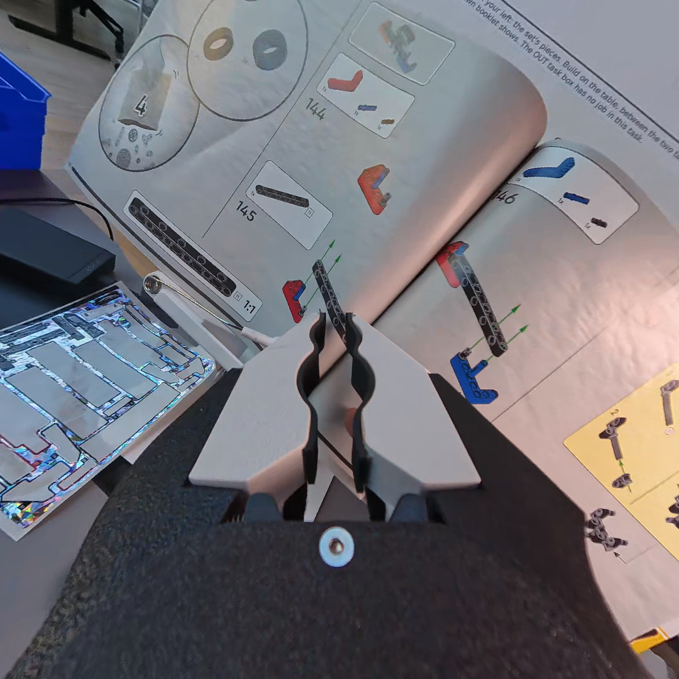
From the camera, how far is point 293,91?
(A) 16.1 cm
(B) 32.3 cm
(A)
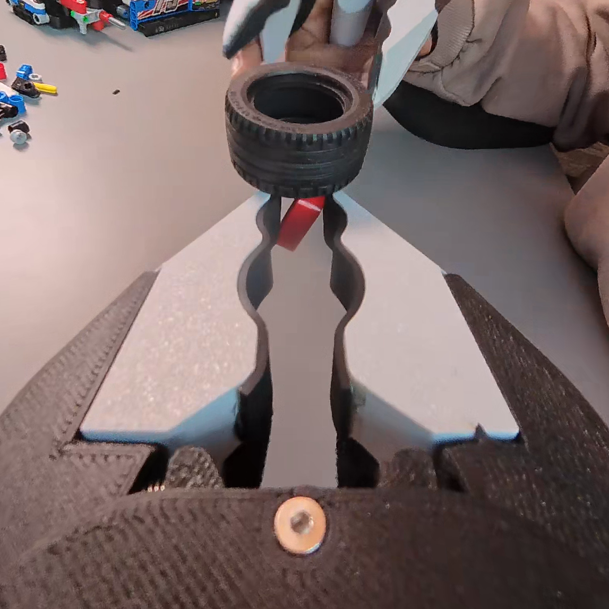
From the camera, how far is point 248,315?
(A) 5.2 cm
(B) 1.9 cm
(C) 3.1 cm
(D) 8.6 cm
(D)
